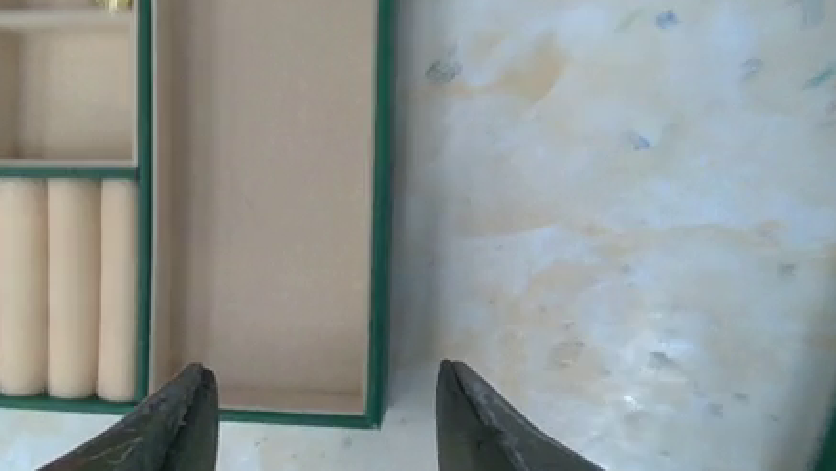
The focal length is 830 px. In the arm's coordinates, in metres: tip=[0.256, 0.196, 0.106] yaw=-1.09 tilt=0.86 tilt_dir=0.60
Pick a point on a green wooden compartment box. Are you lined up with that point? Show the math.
Green wooden compartment box: at (35, 133)
Spot straight below the gripper: (370, 335)
Error right in the image ≈ -0.106 m
Error up in the image ≈ 0.059 m
Image right, in the arm's axes = (cos(yaw), sin(yaw)) = (cos(-1.09), sin(-1.09)) = (0.462, -0.887)
Image up, in the arm's axes = (-sin(yaw), cos(yaw)) = (0.887, 0.462)
Move = error right * image right + error up * image up = -0.106 * (0.462, -0.887) + 0.059 * (0.887, 0.462) = (0.003, 0.121) m
Goal = tip + move = (0.256, 0.196) + (0.003, 0.121) = (0.259, 0.317) m
Length of the move = sqrt(0.003^2 + 0.121^2) = 0.121 m
Lined up (within 0.02 m)? 0.121 >= 0.02, so no
